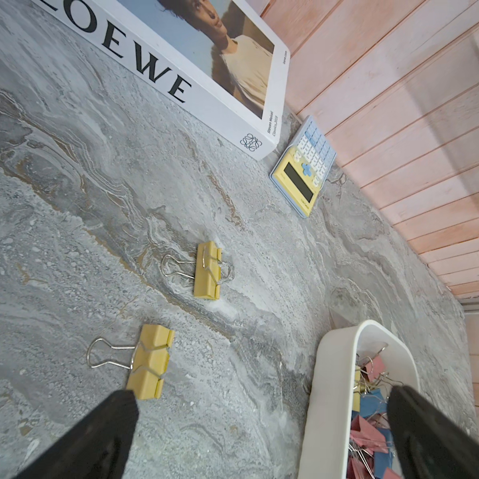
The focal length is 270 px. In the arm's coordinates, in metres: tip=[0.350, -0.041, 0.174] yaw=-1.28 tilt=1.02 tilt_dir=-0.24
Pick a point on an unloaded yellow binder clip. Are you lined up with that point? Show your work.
Unloaded yellow binder clip: at (147, 366)
Where the gripper would land, going straight down: (139, 373)
Gap right in the picture ≈ 0.004 m
Gap up in the picture ≈ 0.004 m
Picture right, in the arm's axes = (cos(yaw), sin(yaw)) = (cos(-1.28), sin(-1.28)) = (0.287, -0.958)
Picture up, in the arm's axes = (-sin(yaw), cos(yaw)) = (0.958, 0.287)
Move = gap right × picture right + gap up × picture up = 0.004 × (0.287, -0.958) + 0.004 × (0.958, 0.287) = (0.005, -0.003) m
New position = tip + move = (0.350, -0.041) + (0.005, -0.003) = (0.355, -0.044) m
Length of the move = √(0.005² + (-0.003)²) = 0.006 m
Lined up (within 0.02 m)? 0.006 < 0.02, so yes
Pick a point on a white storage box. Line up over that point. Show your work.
White storage box: at (328, 418)
Where the gripper would land, going straight down: (139, 373)
Gap right in the picture ≈ 0.187 m
Gap up in the picture ≈ -0.046 m
Picture right, in the arm's axes = (cos(yaw), sin(yaw)) = (cos(-1.28), sin(-1.28)) = (0.287, -0.958)
Picture up, in the arm's axes = (-sin(yaw), cos(yaw)) = (0.958, 0.287)
Move = gap right × picture right + gap up × picture up = 0.187 × (0.287, -0.958) + (-0.046) × (0.958, 0.287) = (0.010, -0.192) m
New position = tip + move = (0.350, -0.041) + (0.010, -0.192) = (0.360, -0.233) m
Length of the move = √(0.010² + (-0.192)²) = 0.192 m
Already lined up (within 0.02 m)? 0.192 ≥ 0.02, so no
